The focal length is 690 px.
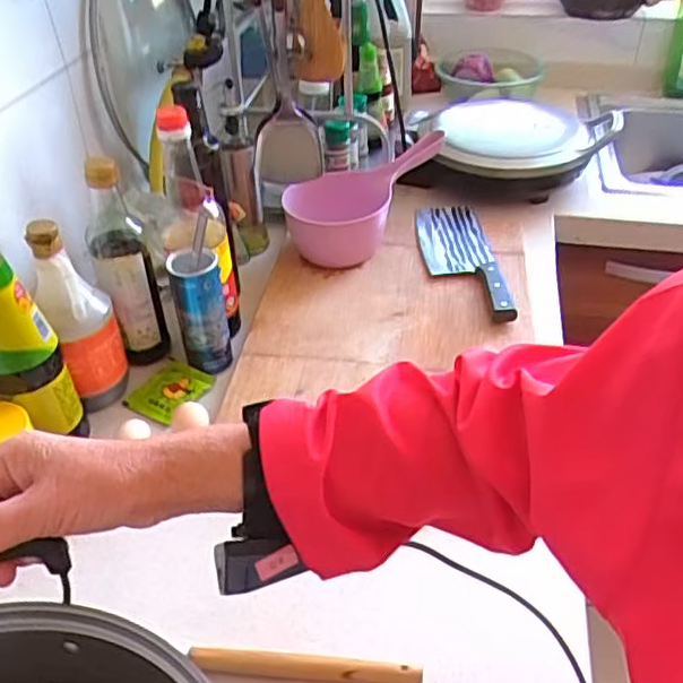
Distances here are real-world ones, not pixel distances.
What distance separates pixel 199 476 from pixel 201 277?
379mm

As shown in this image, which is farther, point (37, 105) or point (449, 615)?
point (37, 105)

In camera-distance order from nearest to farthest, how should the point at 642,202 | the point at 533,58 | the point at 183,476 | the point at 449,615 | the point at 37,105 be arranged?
the point at 183,476 < the point at 449,615 < the point at 37,105 < the point at 642,202 < the point at 533,58

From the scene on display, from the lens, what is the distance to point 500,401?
348 mm

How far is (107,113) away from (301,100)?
0.340 m

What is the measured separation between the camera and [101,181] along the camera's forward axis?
689mm

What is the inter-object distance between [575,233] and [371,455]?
75.9 centimetres

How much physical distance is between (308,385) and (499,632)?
12.31 inches

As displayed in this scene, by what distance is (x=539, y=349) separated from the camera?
382 millimetres

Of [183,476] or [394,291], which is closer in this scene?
[183,476]

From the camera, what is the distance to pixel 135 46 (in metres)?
0.886

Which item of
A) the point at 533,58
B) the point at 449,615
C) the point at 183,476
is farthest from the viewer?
the point at 533,58

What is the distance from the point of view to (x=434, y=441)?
0.371 metres

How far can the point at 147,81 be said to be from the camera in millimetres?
919

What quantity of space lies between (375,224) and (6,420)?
0.509 meters

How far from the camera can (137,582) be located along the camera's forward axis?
597 millimetres

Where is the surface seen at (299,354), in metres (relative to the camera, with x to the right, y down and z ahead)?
(-0.048, 0.015, 0.783)

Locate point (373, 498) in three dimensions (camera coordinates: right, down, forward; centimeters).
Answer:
(1.8, 8.6, 37.9)

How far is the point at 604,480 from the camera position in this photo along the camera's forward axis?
287 millimetres

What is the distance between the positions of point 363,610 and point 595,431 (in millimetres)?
343

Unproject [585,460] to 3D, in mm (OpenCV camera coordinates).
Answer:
(104, 51, 294)

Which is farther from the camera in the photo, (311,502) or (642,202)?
(642,202)

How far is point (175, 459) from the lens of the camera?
0.367m
